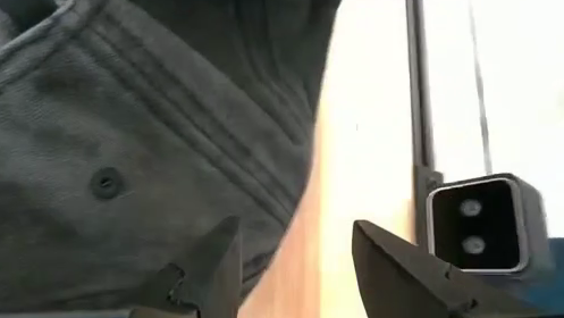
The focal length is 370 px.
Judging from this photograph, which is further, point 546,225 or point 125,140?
point 546,225

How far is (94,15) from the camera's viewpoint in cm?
10.4

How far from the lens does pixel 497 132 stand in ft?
6.962

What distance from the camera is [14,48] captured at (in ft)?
0.315

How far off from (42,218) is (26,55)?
45 millimetres

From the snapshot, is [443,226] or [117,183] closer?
[117,183]

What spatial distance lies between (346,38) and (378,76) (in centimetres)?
2.8

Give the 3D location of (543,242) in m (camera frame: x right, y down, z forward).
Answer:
(0.115, 0.037, 0.163)

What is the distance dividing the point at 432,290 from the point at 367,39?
178mm

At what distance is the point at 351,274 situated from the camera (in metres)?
0.164

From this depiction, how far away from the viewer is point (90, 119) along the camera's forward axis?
0.104m

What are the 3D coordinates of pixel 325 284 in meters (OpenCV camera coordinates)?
(0.018, 0.053, 0.154)

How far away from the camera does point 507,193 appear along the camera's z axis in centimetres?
16.8

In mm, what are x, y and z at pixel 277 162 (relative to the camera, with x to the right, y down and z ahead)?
(-2, 2, 141)

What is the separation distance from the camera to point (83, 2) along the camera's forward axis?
103mm

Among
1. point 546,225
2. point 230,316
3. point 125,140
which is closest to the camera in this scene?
point 230,316

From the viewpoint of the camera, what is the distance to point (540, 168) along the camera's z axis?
231.3cm

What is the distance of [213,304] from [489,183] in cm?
15.4

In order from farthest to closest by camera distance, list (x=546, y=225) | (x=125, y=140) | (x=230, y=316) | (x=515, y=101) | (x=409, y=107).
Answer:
1. (x=515, y=101)
2. (x=409, y=107)
3. (x=546, y=225)
4. (x=125, y=140)
5. (x=230, y=316)

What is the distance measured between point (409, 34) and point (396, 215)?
126mm

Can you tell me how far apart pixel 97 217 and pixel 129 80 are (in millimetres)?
41

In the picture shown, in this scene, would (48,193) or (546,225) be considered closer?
(48,193)

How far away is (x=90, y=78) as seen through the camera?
104mm
